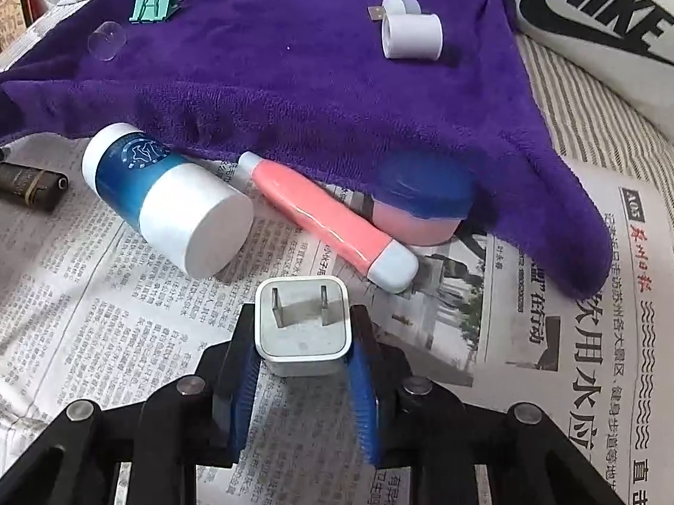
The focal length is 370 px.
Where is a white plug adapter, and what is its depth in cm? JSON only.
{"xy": [304, 335], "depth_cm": 9.9}
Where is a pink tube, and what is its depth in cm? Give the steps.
Pixel: (377, 257)
Endpoints: (314, 235), (338, 201)
Size in pixels = √((338 − 314)² + (235 − 201)²) = 42 px
Actual size ≈ 1.6 cm
Depth = focal length × actual size ÷ size in pixels = 370 × 1.6 ÷ 42 = 14.1 cm
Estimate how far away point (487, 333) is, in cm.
12.0
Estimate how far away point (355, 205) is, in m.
0.153
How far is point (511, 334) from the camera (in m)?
0.119
